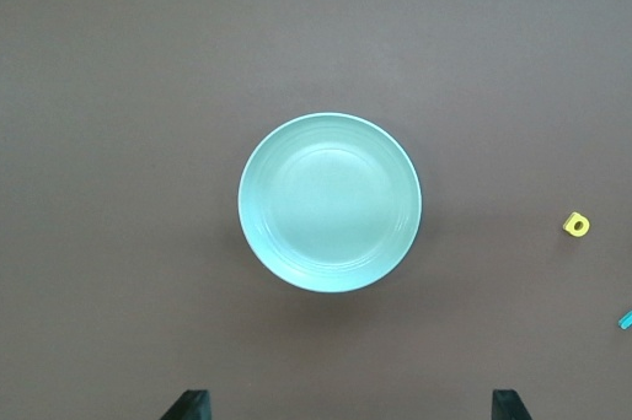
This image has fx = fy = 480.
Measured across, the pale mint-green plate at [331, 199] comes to 19.6 cm.
